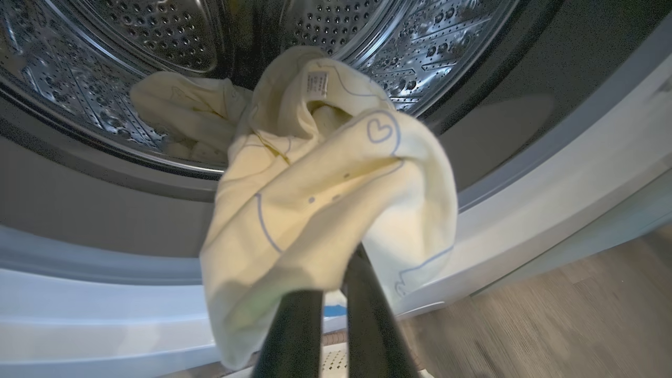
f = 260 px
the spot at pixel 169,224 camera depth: 166mm
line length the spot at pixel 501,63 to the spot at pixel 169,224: 229mm
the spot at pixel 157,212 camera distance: 167mm
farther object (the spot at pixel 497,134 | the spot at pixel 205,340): The spot at pixel 205,340
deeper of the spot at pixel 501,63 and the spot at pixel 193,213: The spot at pixel 193,213
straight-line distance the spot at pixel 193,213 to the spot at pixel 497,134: 205mm
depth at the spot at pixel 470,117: 167mm
